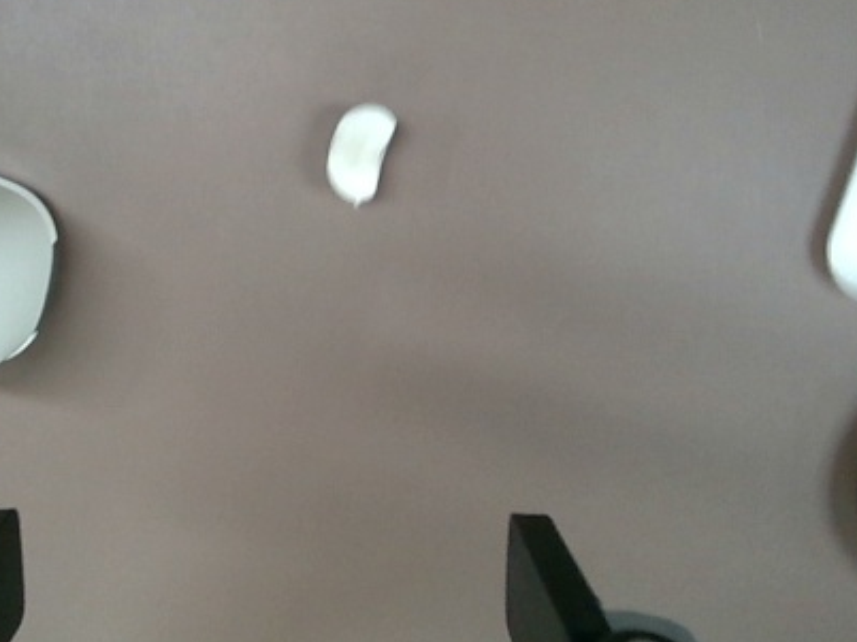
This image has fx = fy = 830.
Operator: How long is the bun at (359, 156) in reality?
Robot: 7.3 cm
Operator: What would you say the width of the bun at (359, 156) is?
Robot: 4.1 cm
